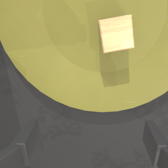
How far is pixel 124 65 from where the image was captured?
18.5cm

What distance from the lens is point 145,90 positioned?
185 mm

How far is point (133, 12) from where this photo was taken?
0.164 meters

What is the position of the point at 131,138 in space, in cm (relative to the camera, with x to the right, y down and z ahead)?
(6.7, 7.7, 22.7)

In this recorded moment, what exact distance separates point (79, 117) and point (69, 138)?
38 millimetres

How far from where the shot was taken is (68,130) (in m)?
0.229

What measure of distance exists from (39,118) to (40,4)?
5.42 inches

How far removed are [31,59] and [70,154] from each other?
0.487 ft

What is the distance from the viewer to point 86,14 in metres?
0.168

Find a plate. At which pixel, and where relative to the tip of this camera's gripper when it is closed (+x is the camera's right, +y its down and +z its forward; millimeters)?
(78, 57), offset (-13, -69, 40)

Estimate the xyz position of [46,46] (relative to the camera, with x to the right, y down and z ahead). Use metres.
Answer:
(-0.040, -0.040, 0.181)

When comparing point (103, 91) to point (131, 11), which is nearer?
point (131, 11)

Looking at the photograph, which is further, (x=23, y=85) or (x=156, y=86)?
(x=23, y=85)

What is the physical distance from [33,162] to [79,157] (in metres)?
0.072

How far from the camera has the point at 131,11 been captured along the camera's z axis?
0.164 m

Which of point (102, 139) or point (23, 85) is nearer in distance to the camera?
point (23, 85)

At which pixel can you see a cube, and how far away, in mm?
[116,33], 145 mm

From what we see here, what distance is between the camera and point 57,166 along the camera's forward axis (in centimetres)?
25.5

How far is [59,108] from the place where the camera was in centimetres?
21.6
